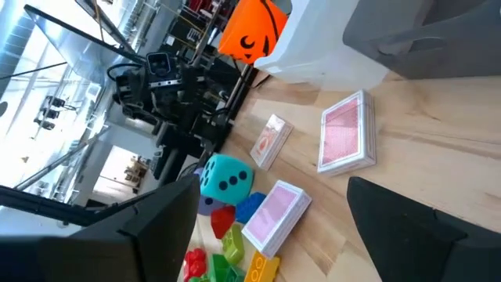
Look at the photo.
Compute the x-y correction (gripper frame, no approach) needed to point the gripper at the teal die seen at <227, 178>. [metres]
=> 0.052 m to the left / 0.170 m down.
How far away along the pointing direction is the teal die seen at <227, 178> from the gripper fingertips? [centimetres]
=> Approx. 31.3 cm.
